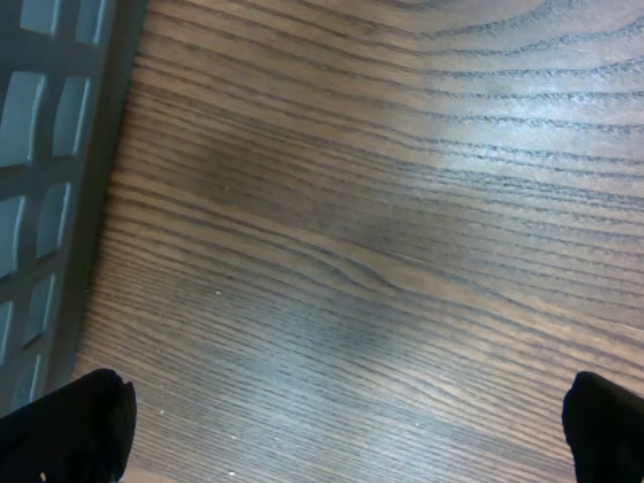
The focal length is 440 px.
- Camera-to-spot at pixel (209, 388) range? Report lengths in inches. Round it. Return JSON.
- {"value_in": 9}
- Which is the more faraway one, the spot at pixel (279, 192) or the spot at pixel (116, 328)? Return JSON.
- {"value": "spot at pixel (116, 328)"}
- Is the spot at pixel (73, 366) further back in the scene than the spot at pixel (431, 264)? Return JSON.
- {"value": true}
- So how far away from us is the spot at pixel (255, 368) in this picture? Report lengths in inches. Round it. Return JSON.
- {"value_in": 9}
